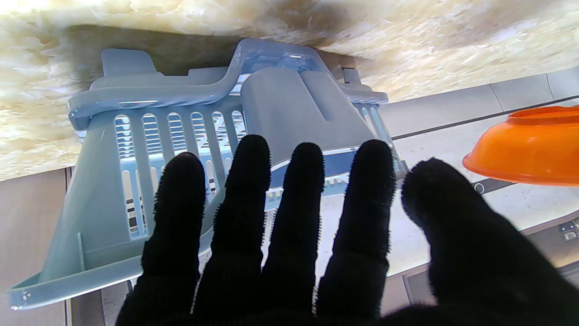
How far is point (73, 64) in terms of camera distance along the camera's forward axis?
0.235m

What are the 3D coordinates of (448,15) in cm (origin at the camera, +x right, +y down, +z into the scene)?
(21.1, -18.4, 30.5)

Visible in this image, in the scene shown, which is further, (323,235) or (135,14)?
(323,235)

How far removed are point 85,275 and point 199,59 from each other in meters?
0.224

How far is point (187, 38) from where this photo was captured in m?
0.239

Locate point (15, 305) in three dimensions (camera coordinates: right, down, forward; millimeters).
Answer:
(-163, 89, 148)

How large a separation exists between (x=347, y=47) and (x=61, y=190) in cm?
66.9

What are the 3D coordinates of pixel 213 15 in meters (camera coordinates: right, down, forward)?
(-0.058, -0.130, 0.217)

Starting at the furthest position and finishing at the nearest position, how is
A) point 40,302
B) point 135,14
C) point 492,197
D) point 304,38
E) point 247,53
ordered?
point 492,197 > point 304,38 > point 247,53 > point 135,14 > point 40,302

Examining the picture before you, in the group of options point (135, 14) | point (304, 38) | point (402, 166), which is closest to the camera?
point (135, 14)

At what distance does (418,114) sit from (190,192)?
0.753 m

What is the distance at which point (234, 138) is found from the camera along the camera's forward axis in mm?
245

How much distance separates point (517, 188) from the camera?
709 mm

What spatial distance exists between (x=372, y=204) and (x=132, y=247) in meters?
0.168

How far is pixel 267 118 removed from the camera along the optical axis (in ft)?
0.674

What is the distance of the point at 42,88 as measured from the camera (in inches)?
10.09

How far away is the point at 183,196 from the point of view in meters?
0.084

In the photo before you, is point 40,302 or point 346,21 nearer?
point 40,302

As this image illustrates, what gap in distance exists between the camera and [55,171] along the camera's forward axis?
0.557m

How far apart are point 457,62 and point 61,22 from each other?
1.938 ft

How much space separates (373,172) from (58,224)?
0.700ft

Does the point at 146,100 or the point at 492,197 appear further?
the point at 492,197

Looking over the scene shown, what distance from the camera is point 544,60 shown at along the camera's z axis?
0.599m
